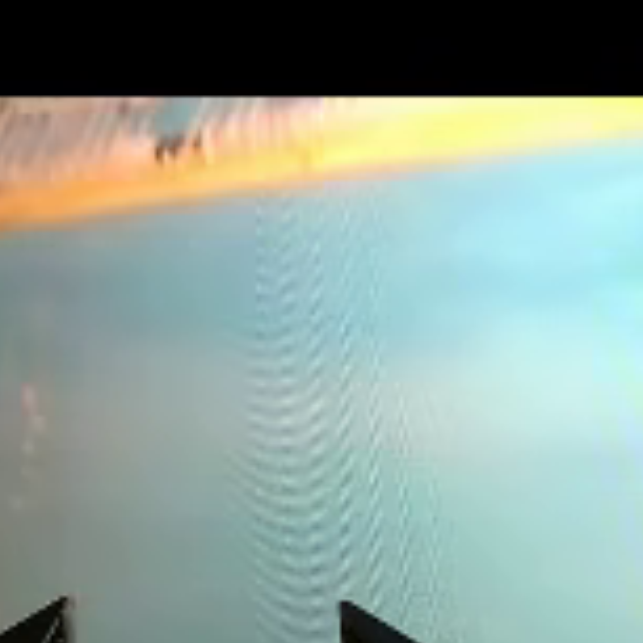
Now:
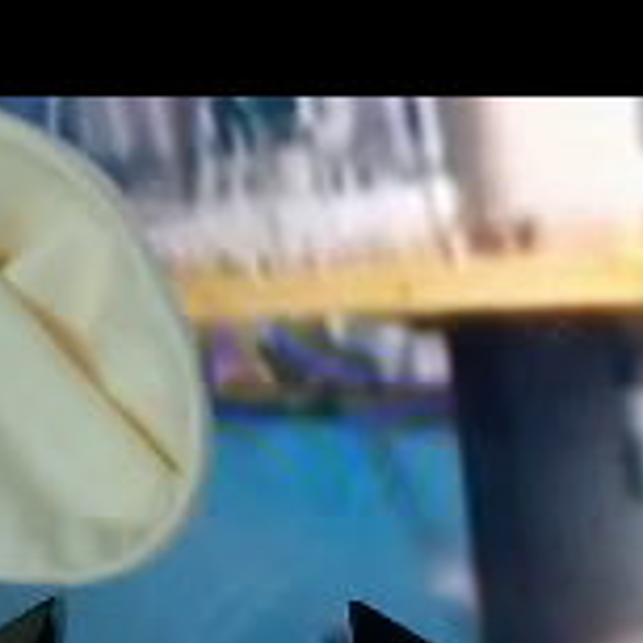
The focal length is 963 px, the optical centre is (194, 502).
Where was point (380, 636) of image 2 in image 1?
on the gripper
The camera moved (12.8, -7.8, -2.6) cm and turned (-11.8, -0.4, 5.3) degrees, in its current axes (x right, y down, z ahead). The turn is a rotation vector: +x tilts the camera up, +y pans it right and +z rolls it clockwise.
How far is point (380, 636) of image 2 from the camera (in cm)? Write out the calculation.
Same point in image 1: it moves with the camera, so can't triangulate
Depth ≈ 17.8 cm
